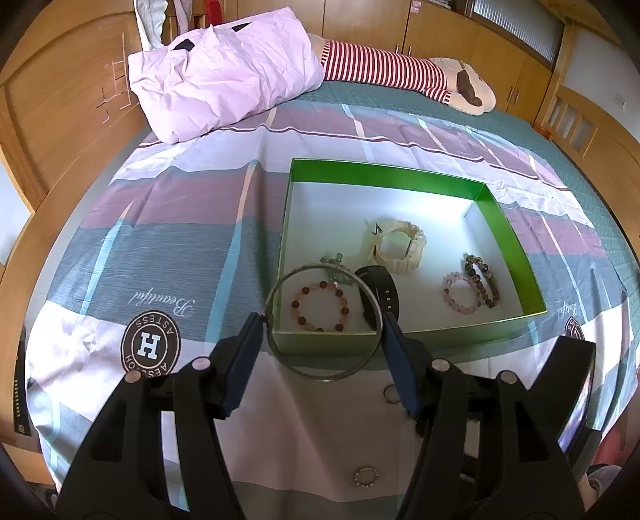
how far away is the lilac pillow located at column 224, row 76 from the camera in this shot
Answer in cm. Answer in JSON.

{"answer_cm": 41.1}

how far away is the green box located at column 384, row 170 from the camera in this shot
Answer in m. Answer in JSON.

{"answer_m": 0.285}

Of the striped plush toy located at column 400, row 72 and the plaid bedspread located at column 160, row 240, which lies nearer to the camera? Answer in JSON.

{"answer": "plaid bedspread"}

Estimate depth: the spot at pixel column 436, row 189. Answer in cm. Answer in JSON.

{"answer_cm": 30.4}

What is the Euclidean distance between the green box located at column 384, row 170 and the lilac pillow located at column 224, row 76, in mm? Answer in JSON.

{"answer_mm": 432}

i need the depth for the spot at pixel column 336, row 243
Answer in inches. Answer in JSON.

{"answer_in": 11.6}

